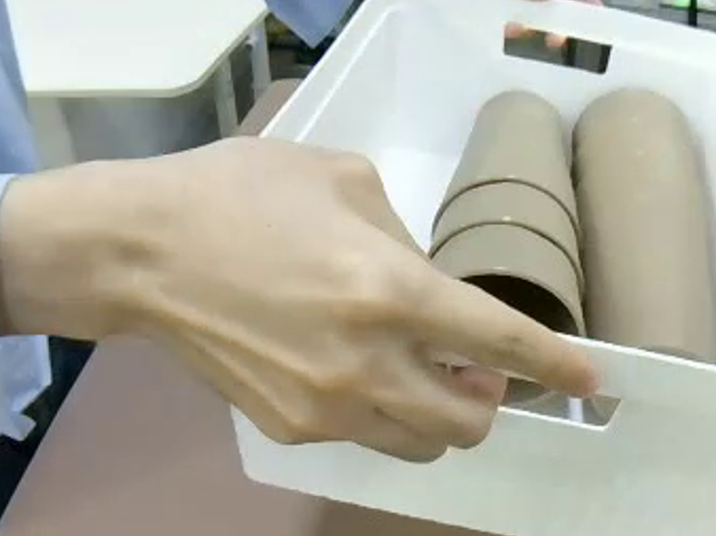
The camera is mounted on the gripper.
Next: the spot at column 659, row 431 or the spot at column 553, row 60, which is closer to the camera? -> The spot at column 659, row 431.
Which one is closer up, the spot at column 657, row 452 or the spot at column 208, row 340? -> The spot at column 208, row 340.
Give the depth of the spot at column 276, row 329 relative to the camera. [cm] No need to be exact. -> Approx. 21 centimeters.
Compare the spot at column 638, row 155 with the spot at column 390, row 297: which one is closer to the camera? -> The spot at column 390, row 297.
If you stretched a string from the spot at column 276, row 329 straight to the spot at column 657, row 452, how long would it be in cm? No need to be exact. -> Approx. 16 centimeters.
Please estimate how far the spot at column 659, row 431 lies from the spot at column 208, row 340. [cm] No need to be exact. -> Approx. 16 centimeters.
